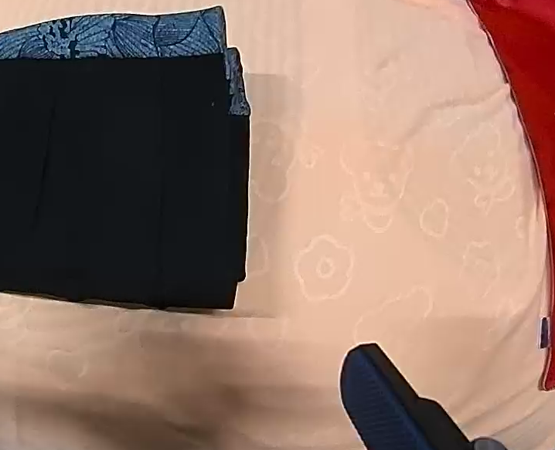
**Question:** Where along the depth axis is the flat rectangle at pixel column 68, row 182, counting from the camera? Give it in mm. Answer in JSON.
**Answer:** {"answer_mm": 266}

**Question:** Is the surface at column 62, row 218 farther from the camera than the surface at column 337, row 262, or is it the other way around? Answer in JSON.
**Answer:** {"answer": "surface at column 337, row 262"}

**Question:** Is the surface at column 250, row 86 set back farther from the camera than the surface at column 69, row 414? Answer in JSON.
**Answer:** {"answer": true}

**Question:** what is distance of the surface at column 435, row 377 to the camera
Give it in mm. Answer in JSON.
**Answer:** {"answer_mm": 372}

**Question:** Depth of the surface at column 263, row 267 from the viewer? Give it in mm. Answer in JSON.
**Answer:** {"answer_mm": 352}

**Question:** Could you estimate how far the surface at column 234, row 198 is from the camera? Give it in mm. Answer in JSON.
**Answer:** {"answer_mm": 287}

